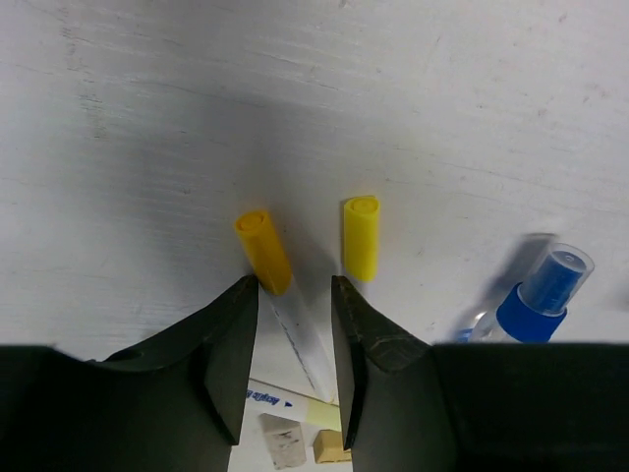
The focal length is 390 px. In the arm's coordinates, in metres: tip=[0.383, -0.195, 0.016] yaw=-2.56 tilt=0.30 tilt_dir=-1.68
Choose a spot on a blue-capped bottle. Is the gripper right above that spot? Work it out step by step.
Blue-capped bottle: pixel (532, 312)
Going straight down, the gripper lands at: (293, 282)
Gap right in the picture ≈ 0.095 m
Gap up in the picture ≈ -0.014 m
Picture right, in the arm's axes = (cos(yaw), sin(yaw)) = (cos(-2.56), sin(-2.56)) = (-0.836, -0.549)
Picture up, in the arm's axes = (-sin(yaw), cos(yaw)) = (0.549, -0.836)
Move = gap right × picture right + gap up × picture up = 0.095 × (-0.836, -0.549) + (-0.014) × (0.549, -0.836) = (-0.087, -0.040) m
Target = tip + move = (0.383, -0.195) + (-0.087, -0.040) = (0.296, -0.235) m
Distance to move = √((-0.087)² + (-0.040)²) = 0.096 m
Lined up (within 0.02 m)? 0.096 ≥ 0.02, so no
